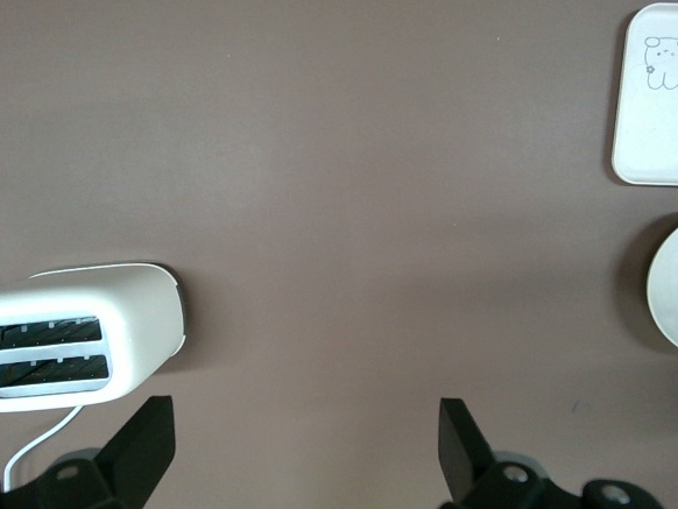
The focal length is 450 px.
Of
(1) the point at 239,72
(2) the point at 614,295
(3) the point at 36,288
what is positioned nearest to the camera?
(3) the point at 36,288

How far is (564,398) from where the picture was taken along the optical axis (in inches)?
25.00

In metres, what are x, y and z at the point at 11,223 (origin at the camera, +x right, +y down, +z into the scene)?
(-0.443, -0.043, 0.600)

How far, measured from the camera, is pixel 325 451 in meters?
0.643

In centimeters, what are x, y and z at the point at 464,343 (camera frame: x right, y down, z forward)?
(17.3, 12.2, 62.4)

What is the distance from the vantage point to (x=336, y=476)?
648mm

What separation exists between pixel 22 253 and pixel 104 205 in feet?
0.438

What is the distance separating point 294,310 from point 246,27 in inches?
14.67

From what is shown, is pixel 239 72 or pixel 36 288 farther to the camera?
pixel 239 72

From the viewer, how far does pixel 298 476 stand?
2.126 feet

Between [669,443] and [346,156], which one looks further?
[669,443]

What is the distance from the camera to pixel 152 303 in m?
0.516

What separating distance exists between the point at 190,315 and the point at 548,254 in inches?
19.41

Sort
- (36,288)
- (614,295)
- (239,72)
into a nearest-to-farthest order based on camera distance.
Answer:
(36,288) → (239,72) → (614,295)

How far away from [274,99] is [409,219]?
23.5 cm

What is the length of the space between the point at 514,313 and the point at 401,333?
0.157 meters

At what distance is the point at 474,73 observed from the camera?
578 mm

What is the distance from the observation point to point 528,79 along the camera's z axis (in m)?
0.579

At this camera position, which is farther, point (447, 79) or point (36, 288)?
point (447, 79)

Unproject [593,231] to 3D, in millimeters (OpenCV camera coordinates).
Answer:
(342, -31, 606)

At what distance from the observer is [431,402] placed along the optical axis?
0.634 m

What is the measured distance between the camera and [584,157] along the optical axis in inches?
23.34

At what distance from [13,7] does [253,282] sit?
462 millimetres
